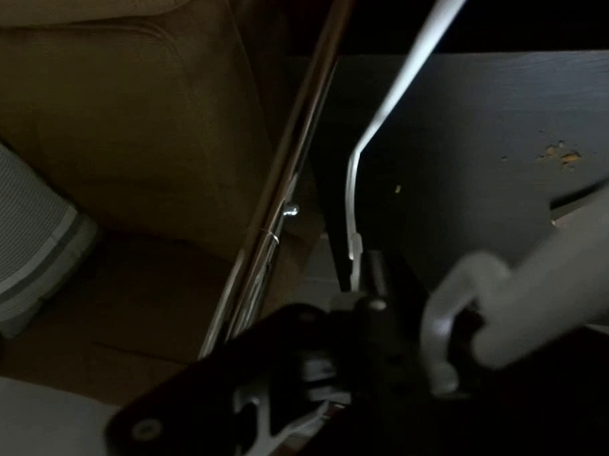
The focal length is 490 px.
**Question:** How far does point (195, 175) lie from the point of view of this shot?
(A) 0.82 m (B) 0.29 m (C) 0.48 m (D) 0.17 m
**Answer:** (A) 0.82 m

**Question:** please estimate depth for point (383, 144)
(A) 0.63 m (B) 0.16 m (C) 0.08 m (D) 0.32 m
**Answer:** (A) 0.63 m

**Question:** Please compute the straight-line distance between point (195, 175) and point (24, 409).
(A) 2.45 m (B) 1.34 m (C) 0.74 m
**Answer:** (C) 0.74 m

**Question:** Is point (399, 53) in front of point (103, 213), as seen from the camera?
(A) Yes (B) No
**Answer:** (A) Yes

